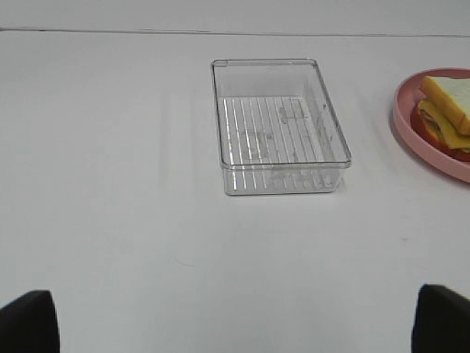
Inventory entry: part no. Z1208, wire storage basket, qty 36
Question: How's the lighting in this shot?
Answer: Bright and fairly even

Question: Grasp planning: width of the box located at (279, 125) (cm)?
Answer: 14.7 cm.

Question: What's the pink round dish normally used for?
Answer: Holding or serving food

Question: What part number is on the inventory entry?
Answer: Z1208

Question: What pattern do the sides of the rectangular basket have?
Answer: The sides have a fine wire mesh or grid pattern.

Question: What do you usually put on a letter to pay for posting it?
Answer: A postage stamp

